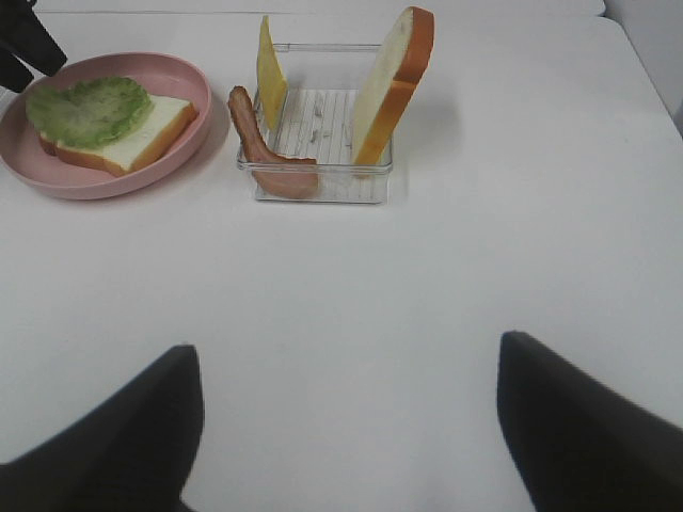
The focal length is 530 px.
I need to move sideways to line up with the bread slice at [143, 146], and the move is 18 cm left.
